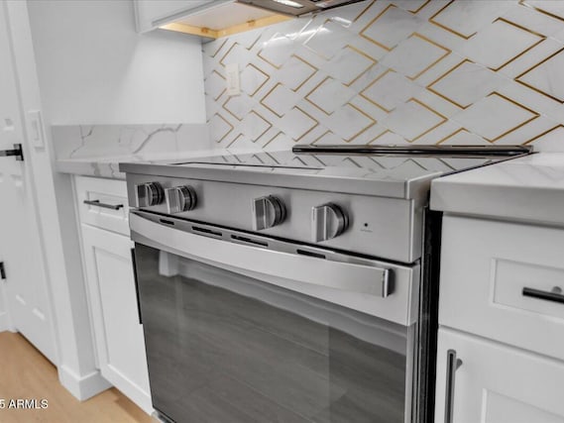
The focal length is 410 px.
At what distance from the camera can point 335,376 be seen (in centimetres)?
69

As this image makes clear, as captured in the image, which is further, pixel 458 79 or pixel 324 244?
pixel 458 79

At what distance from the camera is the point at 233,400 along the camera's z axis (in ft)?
2.94

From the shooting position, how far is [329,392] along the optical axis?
0.71 m

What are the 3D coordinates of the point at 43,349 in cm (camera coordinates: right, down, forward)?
(-111, 64, 194)

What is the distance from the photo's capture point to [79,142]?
4.86ft

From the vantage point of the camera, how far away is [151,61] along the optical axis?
169 cm

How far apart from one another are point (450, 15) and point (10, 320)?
2472 millimetres

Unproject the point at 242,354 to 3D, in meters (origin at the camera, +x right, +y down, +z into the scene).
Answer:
(-0.08, 0.30, 0.86)

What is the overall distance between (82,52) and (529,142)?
1480 millimetres

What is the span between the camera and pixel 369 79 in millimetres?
1256

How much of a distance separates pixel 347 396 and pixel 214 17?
1.35 m

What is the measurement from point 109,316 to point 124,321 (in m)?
0.12

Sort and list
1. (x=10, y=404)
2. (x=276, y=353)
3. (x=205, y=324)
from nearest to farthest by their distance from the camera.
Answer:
(x=276, y=353) → (x=205, y=324) → (x=10, y=404)

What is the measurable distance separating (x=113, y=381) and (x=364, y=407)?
3.82ft

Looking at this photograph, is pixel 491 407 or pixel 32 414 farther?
pixel 32 414

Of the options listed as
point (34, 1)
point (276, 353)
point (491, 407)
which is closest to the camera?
point (491, 407)

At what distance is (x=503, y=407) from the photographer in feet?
1.87

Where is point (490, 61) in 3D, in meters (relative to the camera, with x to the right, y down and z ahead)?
(0.53, -0.38, 1.02)

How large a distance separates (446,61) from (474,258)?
2.40 ft

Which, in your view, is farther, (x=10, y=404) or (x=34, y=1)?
(x=10, y=404)

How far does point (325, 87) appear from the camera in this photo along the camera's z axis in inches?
54.3

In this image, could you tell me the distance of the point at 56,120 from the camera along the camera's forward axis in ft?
4.72
